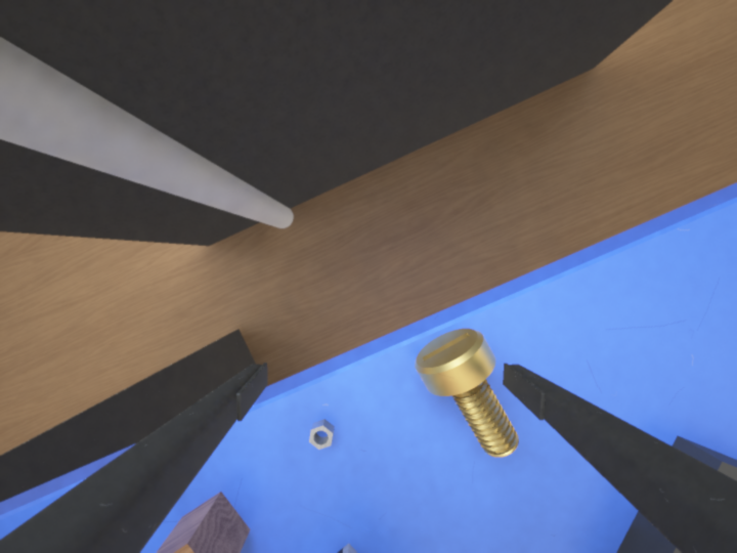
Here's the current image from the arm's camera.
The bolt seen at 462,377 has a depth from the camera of 0.119 m.
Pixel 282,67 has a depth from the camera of 0.392 m.
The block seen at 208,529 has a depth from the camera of 0.146 m.
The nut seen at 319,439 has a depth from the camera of 0.158 m.
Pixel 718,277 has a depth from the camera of 0.152 m.
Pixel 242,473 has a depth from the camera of 0.164 m.
